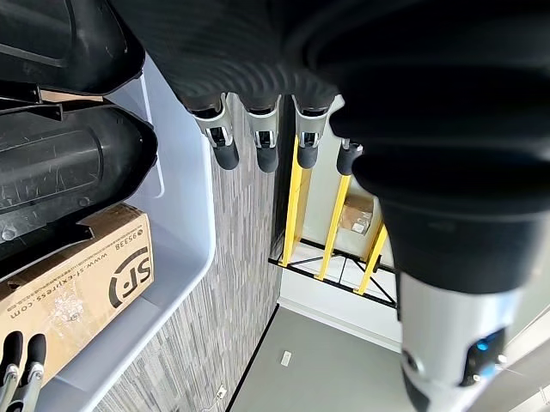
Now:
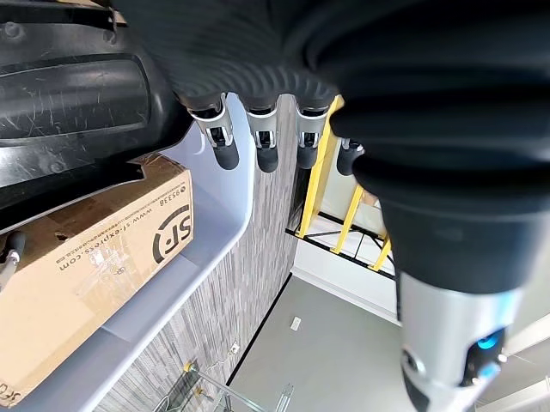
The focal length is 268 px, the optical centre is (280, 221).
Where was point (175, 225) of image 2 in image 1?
[133, 268]
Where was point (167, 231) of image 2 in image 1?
[124, 274]
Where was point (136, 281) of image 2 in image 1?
[91, 328]
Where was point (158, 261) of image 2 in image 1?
[115, 305]
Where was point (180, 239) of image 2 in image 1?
[139, 281]
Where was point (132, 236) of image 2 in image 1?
[86, 281]
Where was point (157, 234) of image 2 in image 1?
[113, 278]
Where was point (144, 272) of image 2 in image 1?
[101, 317]
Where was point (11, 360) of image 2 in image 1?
out of view
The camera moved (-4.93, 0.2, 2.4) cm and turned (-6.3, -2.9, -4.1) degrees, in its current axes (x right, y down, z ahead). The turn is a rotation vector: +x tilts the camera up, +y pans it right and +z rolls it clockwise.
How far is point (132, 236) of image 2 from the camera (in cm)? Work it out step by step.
Same point in image 1: (86, 281)
Lens distortion: small
With the camera's turn undone = (86, 281) rotated by (6.3, 2.9, 4.1) degrees = (106, 236)
Shift in x = 106 − 132 = -26 px
Pixels from centre = 106 − 280 = -174 px
Depth = (focal length × move right − pixels from centre × move ahead) / shift = (268 × (-4.93) − (-174) × 2.4) / (-26) = (-1321.24 − (-417.6)) / (-26) = -903.64 / (-26) = 34.8 cm
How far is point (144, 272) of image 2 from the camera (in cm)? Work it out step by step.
Same point in image 1: (101, 317)
Lens distortion: small
With the camera's turn undone = (101, 317) rotated by (6.3, 2.9, 4.1) degrees = (120, 271)
Shift in x = 120 − 144 = -24 px
Pixels from centre = 120 − 280 = -160 px
Depth = (focal length × move right − pixels from centre × move ahead) / shift = (268 × (-4.93) − (-160) × 2.4) / (-24) = (-1321.24 − (-384)) / (-24) = -937.24 / (-24) = 39.1 cm
